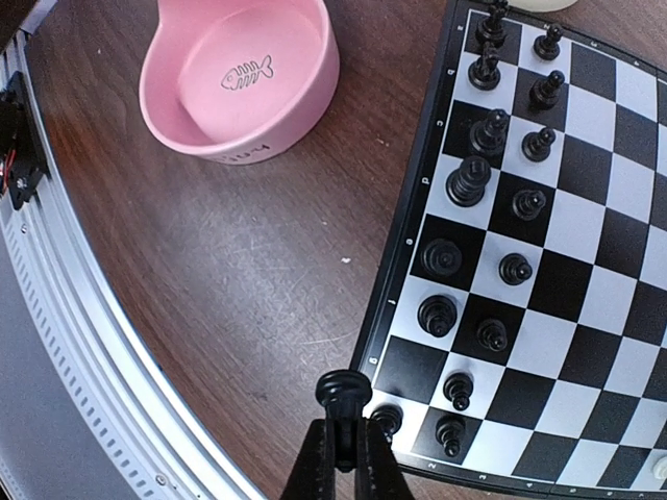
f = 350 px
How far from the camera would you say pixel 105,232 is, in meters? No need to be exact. The z-distance from the camera to pixel 105,232 is 0.24 m.
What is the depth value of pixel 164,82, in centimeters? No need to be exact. Along the camera's viewing axis, pixel 164,82 is 20 cm out.
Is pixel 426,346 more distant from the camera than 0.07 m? Yes
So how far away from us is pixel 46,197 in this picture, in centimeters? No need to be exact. In this image, the depth of pixel 46,197 is roughly 26 cm.
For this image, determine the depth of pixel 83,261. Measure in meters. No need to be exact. The depth of pixel 83,261 is 0.24 m.
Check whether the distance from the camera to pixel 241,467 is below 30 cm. Yes
